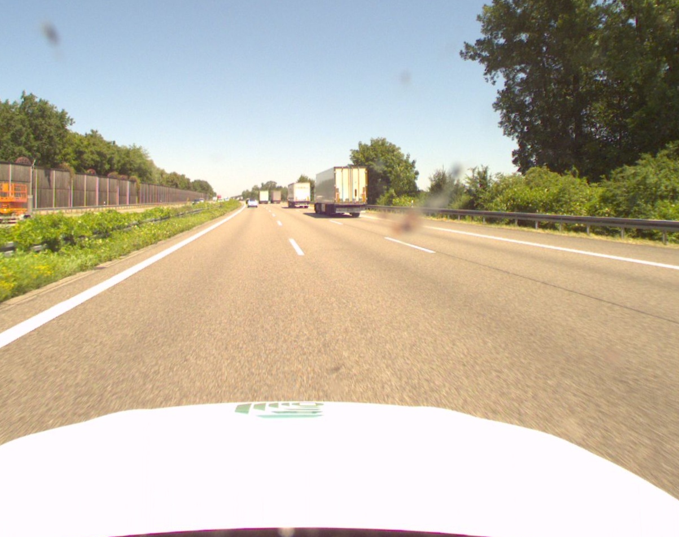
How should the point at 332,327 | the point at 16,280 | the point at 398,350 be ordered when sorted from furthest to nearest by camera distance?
the point at 16,280 > the point at 332,327 > the point at 398,350

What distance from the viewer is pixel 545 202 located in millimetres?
27751

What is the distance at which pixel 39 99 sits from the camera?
58.1 meters

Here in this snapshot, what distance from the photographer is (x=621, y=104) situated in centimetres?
5644

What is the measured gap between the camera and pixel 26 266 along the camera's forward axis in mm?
9673

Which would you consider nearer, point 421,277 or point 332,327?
point 332,327

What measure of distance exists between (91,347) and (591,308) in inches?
251

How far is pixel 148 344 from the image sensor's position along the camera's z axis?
18.9 ft

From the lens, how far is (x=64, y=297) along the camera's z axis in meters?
8.32

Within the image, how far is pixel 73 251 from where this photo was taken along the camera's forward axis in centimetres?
1327

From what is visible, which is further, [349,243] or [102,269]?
[349,243]

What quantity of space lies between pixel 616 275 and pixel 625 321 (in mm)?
4263

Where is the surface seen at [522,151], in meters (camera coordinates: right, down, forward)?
(20.28, -13.32, 63.93)

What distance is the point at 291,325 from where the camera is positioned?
6722 mm

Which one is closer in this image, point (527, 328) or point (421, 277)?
point (527, 328)

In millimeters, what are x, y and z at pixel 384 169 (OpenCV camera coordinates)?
(5249, -12315, 68625)

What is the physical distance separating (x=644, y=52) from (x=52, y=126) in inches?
2313

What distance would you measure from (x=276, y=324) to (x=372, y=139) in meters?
66.2

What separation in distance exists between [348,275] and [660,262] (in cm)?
698

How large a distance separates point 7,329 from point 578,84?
6328cm

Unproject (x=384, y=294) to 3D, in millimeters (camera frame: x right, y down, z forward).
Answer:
(620, 367, 8692)

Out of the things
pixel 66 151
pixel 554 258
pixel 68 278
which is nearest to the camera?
pixel 68 278

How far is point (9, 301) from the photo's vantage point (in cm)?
823
